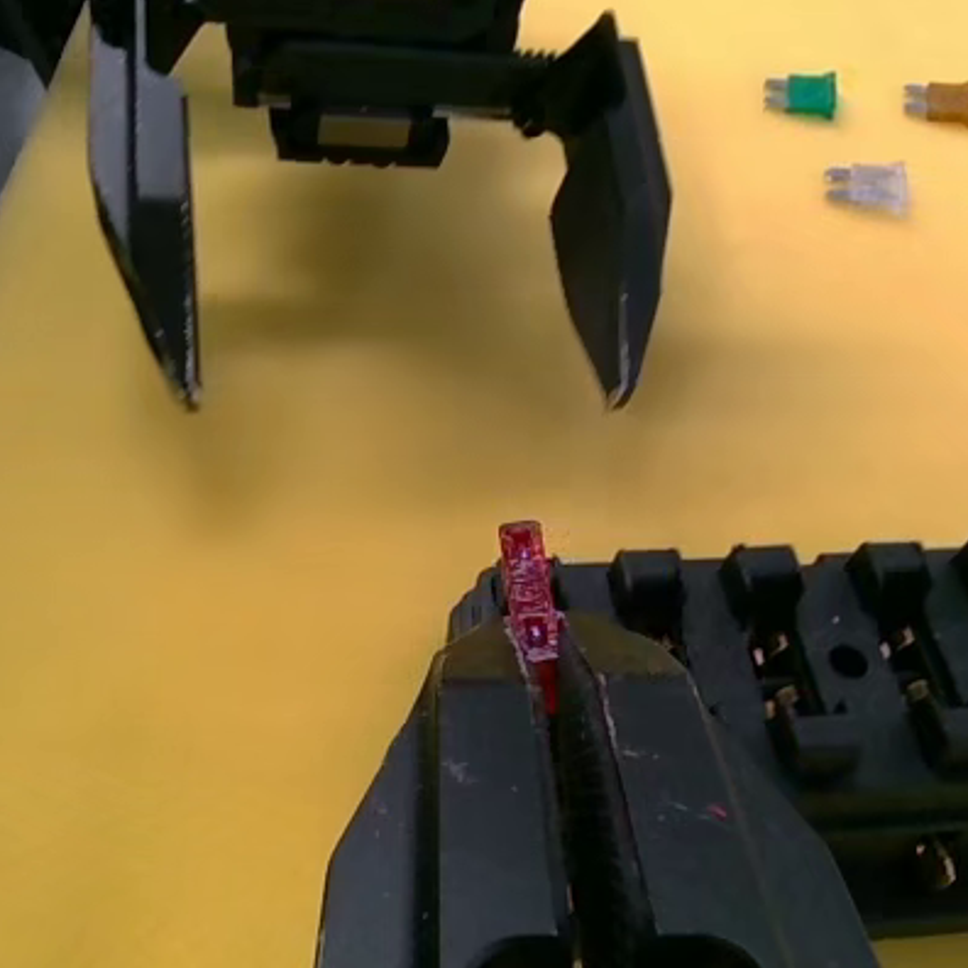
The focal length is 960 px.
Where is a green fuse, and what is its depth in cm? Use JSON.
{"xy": [803, 91], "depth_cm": 27.7}
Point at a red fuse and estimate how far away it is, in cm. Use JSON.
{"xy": [526, 565], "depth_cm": 11.8}
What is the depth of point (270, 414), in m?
0.190
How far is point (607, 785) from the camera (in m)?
0.068
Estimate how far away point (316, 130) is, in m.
0.205
